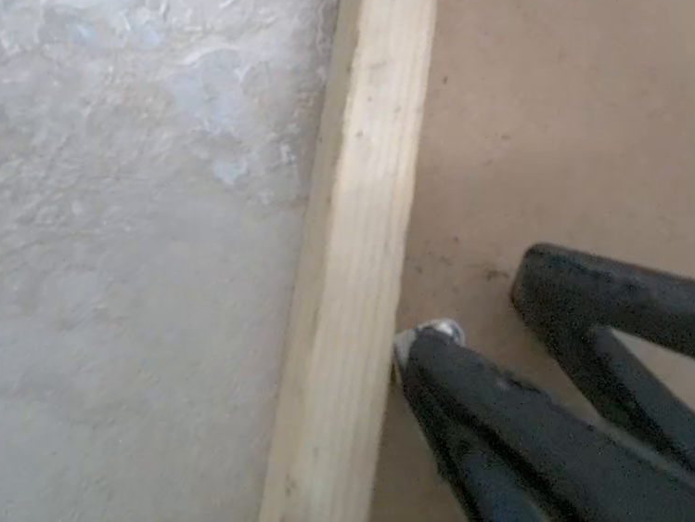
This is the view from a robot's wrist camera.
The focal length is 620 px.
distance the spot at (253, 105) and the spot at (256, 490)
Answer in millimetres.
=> 69 mm
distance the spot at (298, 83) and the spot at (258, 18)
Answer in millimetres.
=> 15 mm
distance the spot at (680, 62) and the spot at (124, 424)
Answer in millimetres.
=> 141 mm
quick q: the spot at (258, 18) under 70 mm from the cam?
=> nope
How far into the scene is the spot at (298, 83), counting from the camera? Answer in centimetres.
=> 12.4 cm
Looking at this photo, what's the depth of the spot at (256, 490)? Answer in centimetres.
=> 11.6 cm
